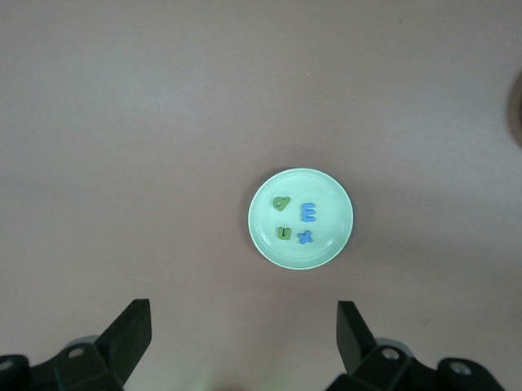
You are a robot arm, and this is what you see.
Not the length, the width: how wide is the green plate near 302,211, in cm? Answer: 20 centimeters.
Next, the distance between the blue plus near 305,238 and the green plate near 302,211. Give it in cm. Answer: 5 centimeters.
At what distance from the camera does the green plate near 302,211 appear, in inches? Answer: 25 inches.
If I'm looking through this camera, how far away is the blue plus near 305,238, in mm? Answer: 628 millimeters.
